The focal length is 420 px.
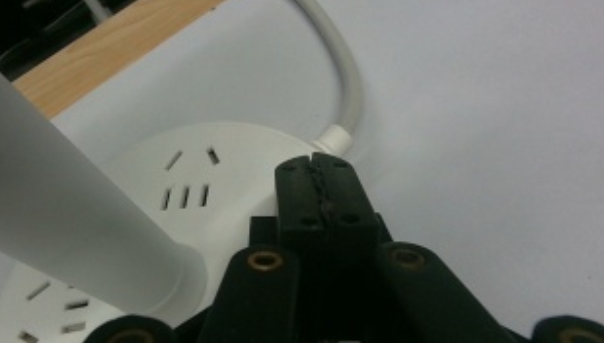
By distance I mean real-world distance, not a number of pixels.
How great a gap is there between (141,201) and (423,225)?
89 mm

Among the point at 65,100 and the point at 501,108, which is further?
the point at 65,100

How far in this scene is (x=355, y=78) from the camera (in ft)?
0.57

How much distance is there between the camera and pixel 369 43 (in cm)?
18.7

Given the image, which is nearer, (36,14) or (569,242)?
(569,242)

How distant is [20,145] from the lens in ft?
0.20

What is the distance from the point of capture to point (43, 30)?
1.42 m

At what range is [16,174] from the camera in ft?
0.20

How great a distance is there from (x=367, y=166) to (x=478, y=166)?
1.42 inches

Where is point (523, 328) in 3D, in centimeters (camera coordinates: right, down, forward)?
(5.8, 4.2, 11.5)

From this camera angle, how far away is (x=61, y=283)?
0.389 feet

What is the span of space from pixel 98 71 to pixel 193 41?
0.270 feet

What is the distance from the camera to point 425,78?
0.17 meters

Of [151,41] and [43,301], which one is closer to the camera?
[43,301]

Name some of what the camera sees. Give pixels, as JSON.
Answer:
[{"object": "white cable", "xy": [345, 71]}]

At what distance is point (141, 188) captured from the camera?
0.434 ft

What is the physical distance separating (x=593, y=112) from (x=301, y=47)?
4.51 inches

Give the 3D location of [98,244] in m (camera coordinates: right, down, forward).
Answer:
(-0.039, 0.014, 0.078)
